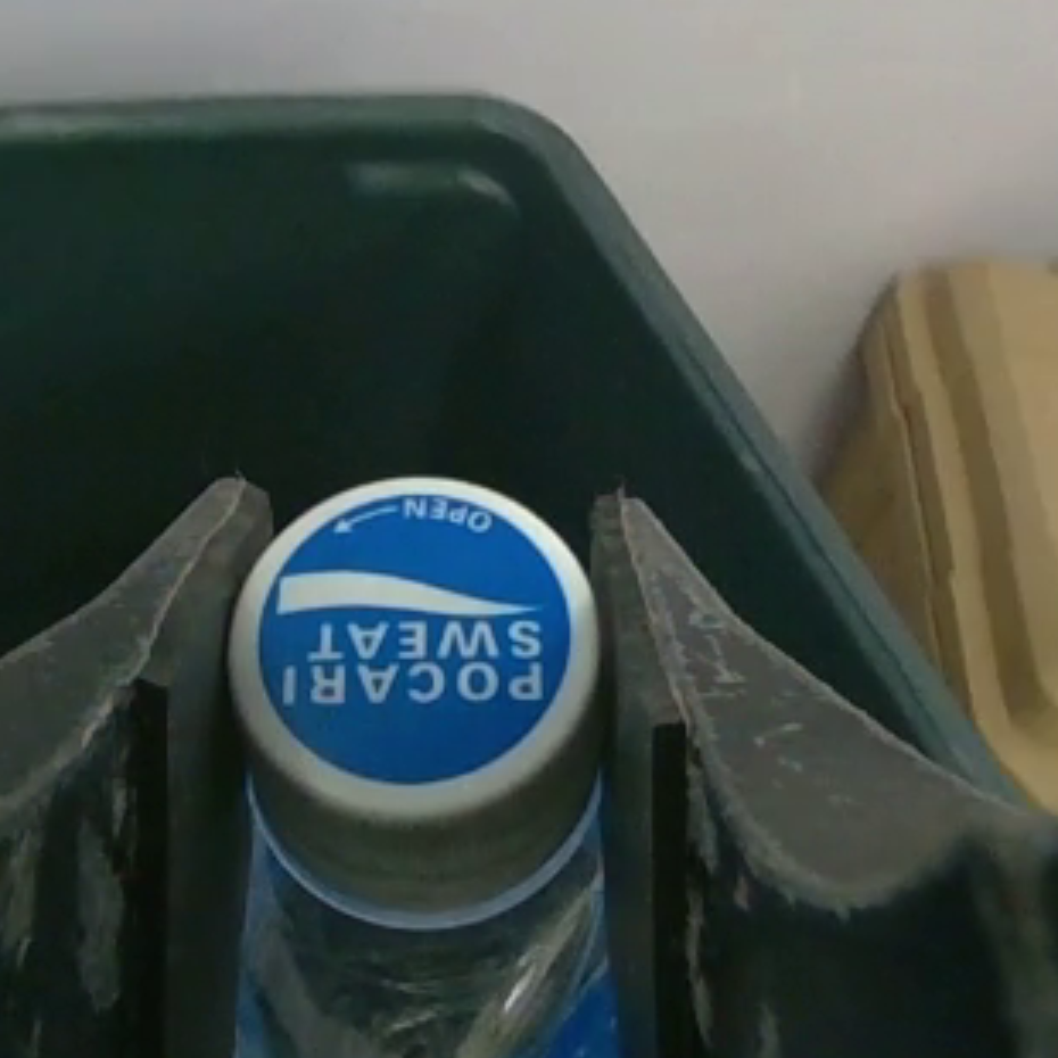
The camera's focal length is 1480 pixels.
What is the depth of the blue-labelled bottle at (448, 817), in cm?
11.4
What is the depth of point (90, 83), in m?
0.33
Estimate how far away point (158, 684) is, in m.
0.09
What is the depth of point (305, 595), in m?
0.12
